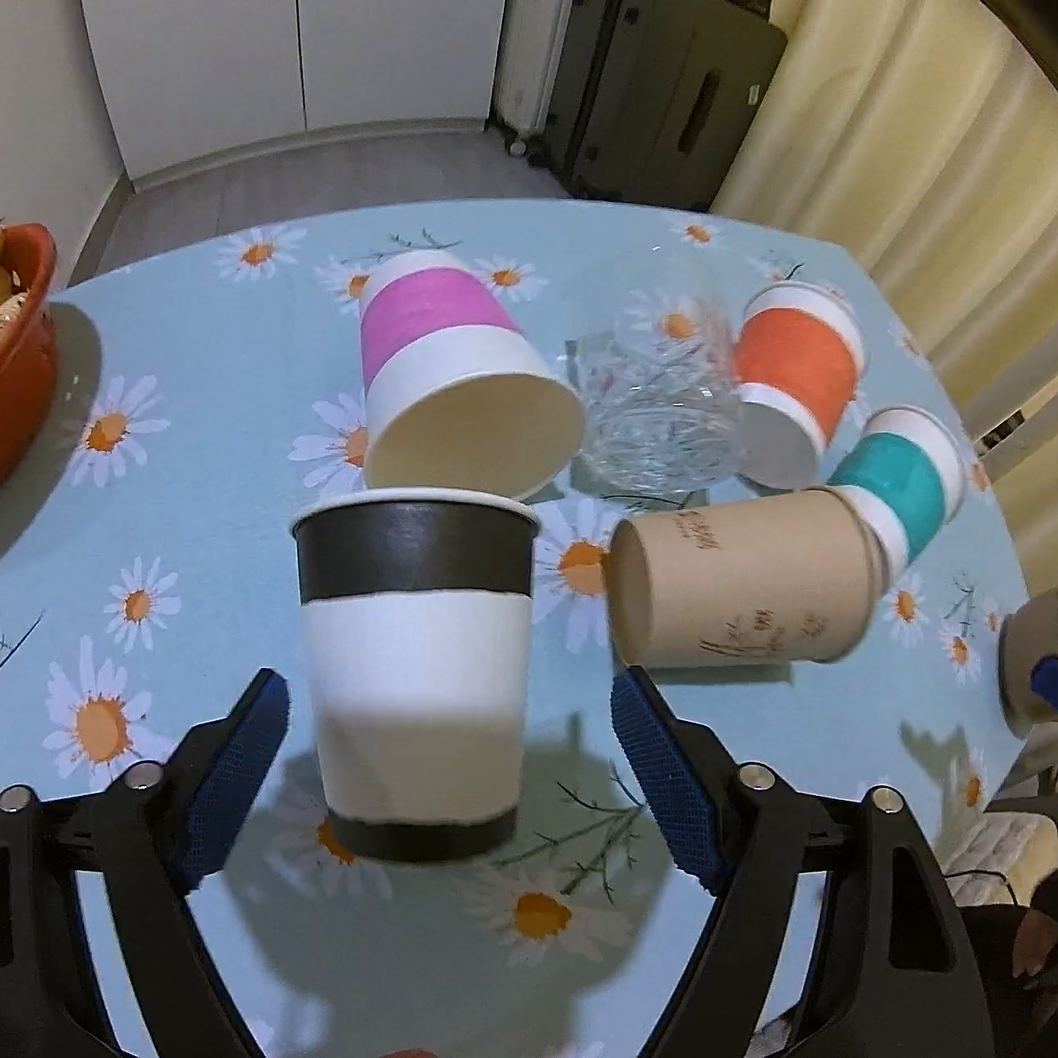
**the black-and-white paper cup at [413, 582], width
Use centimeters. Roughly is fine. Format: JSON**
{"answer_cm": 5}

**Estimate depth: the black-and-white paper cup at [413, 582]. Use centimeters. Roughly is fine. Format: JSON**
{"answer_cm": 10}

